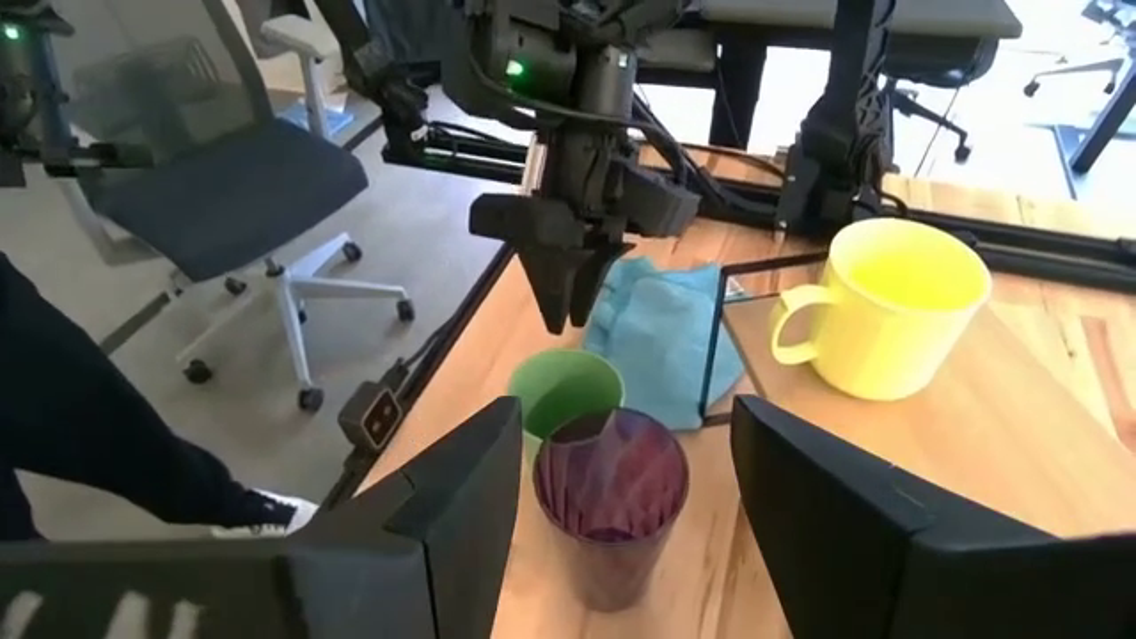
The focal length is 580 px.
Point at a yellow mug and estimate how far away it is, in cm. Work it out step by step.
Location: (929, 295)
Edges: (825, 380), (931, 227)
Apparent size = sqrt((931 - 825)^2 + (380 - 227)^2) = 186 px
Actual size ≈ 11.7 cm
Distance = focal length * actual size / apparent size = 580 * 11.7 / 186 = 36.5 cm
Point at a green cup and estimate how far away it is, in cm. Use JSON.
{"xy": [565, 382], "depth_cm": 45.3}
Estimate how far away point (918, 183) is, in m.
0.829
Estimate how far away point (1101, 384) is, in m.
0.573
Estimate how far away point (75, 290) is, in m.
2.041
